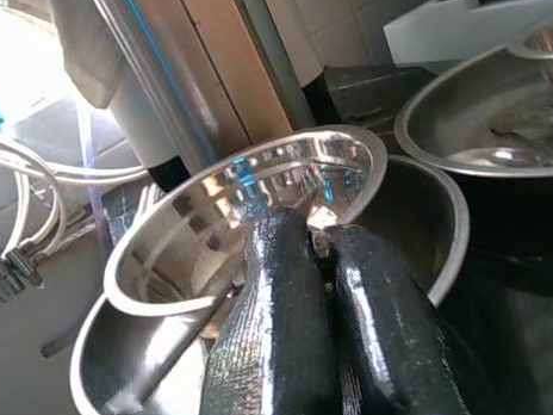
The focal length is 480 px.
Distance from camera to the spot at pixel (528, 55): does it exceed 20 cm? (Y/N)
Y
